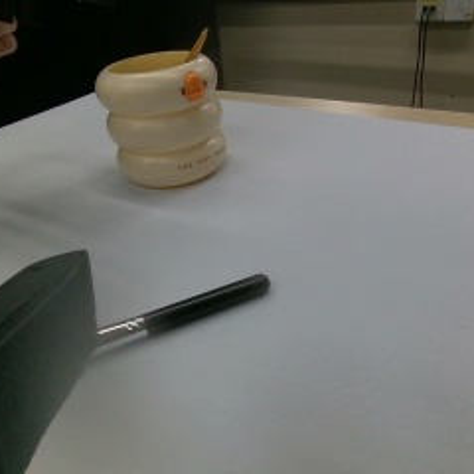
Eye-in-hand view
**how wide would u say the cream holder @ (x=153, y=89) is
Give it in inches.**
3.8

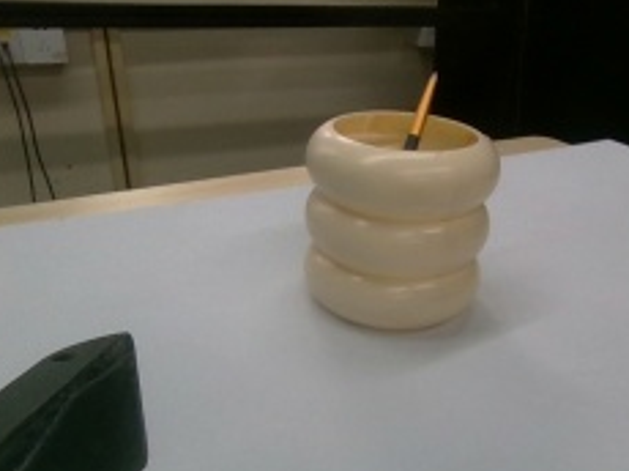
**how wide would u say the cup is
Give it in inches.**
3.8

